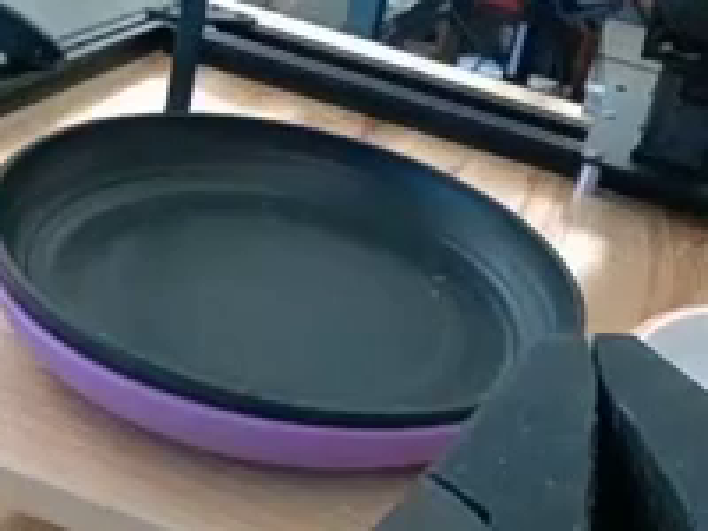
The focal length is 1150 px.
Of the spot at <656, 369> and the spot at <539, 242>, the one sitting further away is the spot at <539, 242>.
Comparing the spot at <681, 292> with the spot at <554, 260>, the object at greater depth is the spot at <681, 292>.
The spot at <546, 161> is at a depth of thirty inches.
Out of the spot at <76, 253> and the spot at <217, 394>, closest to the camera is the spot at <217, 394>.
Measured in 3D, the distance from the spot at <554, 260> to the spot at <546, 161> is fourteen inches.
